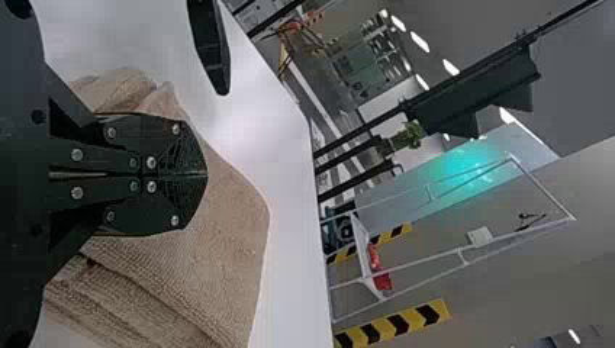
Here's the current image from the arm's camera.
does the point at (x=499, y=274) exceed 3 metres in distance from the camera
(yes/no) No
